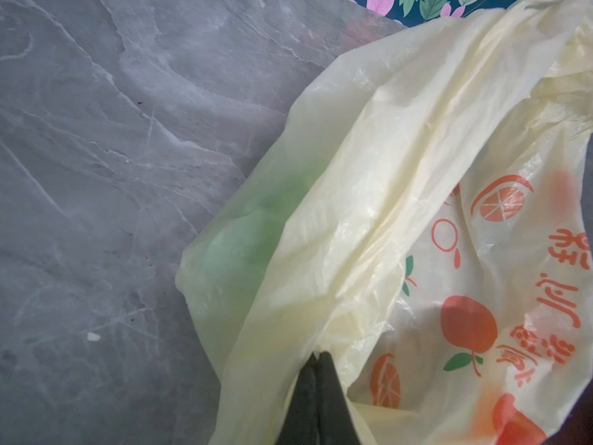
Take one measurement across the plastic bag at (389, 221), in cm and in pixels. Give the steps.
True size: about 25.3 cm
Edge pixels: (214, 220), (582, 223)
Size in pixels = sqrt((582 - 214)^2 + (223 - 220)^2) = 368 px
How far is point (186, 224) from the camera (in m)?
0.16
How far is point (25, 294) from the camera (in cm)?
12.3
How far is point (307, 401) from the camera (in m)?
0.07
